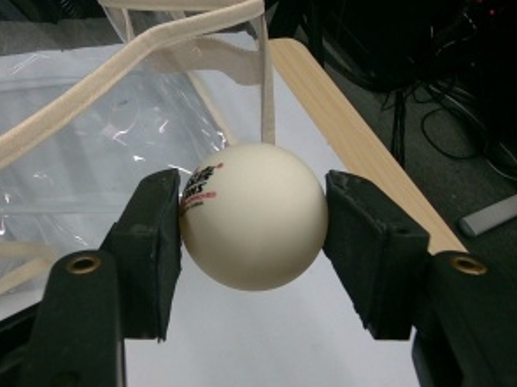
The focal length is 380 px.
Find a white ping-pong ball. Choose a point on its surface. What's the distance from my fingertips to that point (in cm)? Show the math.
Where the fingertips would meet: at (251, 207), depth ≈ 11.2 cm
White ping-pong ball: at (254, 212), depth ≈ 8.4 cm
Ahead = object depth - fingertip depth = 8.4 - 11.2 = -2.8 cm
Right of the fingertips ≈ -0.2 cm
Down from the fingertips ≈ -0.1 cm
Straight-line distance = √(ahead² + right² + down²) = √((-2.8)² + (-0.2)² + (-0.1)²) = 2.8 cm
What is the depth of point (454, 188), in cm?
136.3
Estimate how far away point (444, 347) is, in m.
0.065
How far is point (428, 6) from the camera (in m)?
1.269
